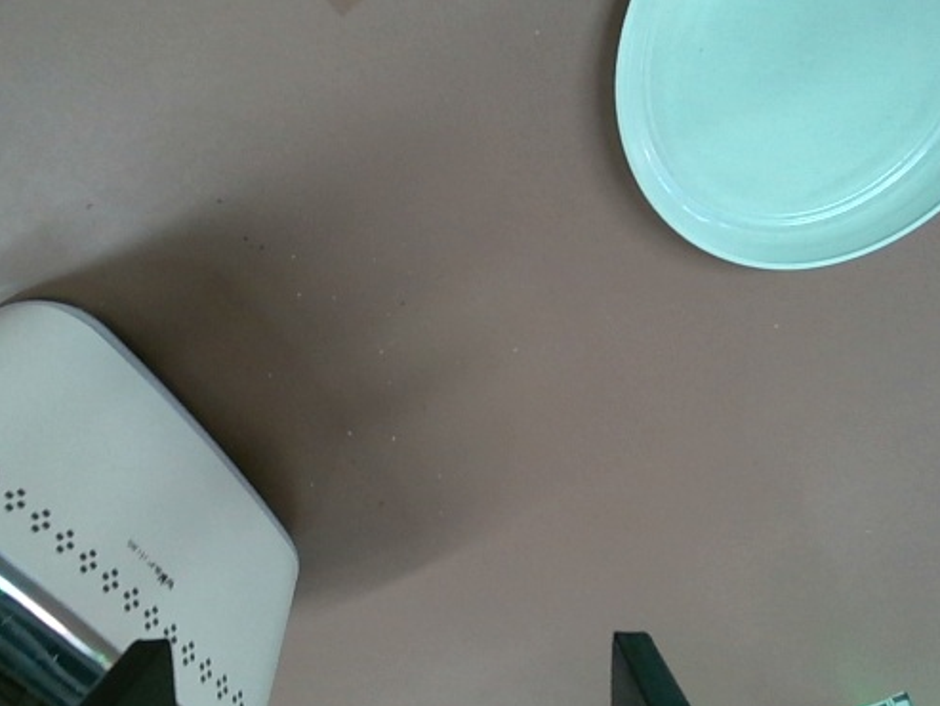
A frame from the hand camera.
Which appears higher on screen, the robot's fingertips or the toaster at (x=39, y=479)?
the toaster at (x=39, y=479)

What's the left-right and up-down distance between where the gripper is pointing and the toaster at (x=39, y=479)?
left 16.2 centimetres / up 0.4 centimetres

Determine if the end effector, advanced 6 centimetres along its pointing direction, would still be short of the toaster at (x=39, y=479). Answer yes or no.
yes

